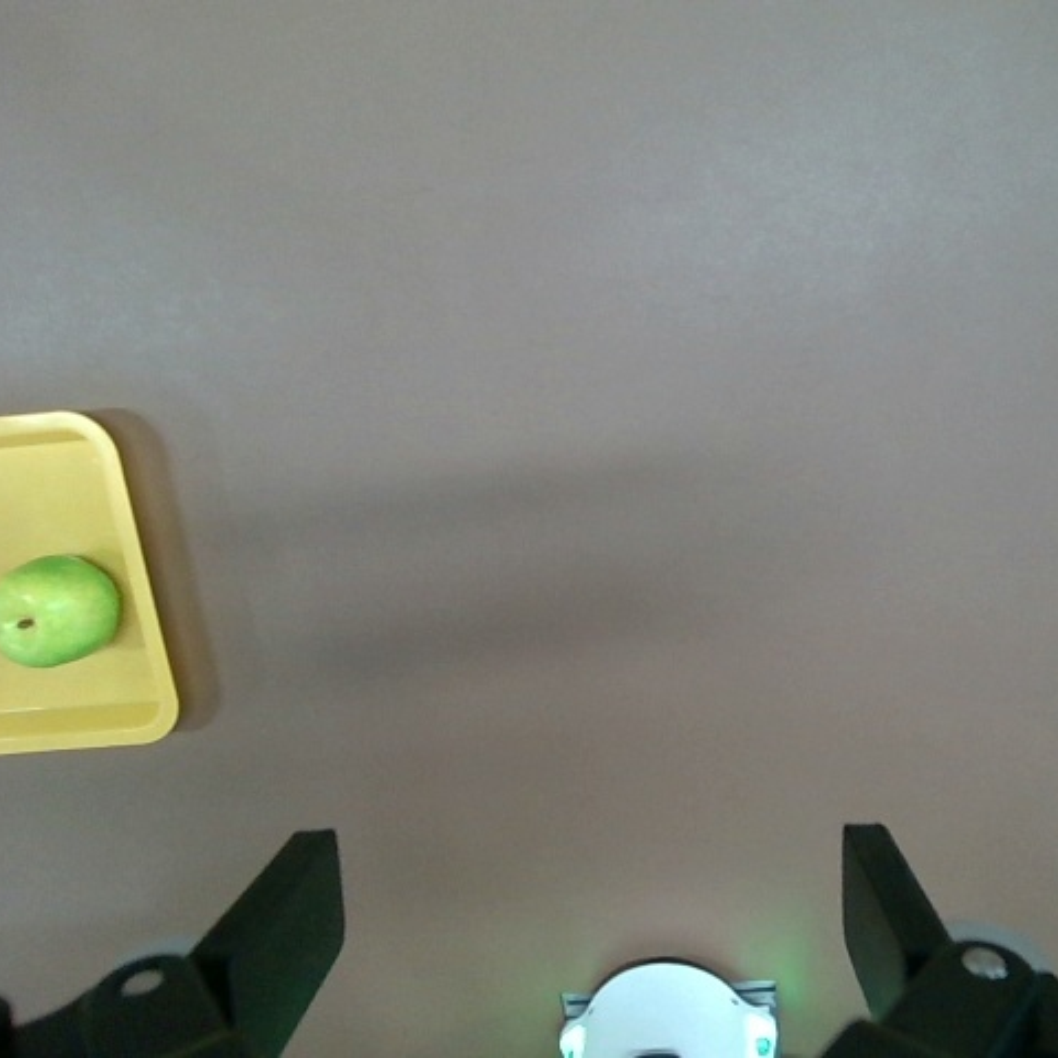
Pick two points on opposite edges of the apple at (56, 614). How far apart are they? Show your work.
Physical size ≈ 8.1 cm
Edges: (56, 556), (56, 666)
Size in the image = 666 − 556 = 110 px
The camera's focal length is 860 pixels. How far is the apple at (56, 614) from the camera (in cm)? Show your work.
Distance from the camera = focal length × physical size ÷ size in the image = 860 × 8.1 ÷ 110 = 63.3 cm
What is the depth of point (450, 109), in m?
0.57
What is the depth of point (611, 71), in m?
0.56
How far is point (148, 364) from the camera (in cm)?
62.4
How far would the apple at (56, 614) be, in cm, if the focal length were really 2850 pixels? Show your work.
Distance from the camera = focal length × physical size ÷ size in the image = 2850 × 8.1 ÷ 110 = 209.9 cm
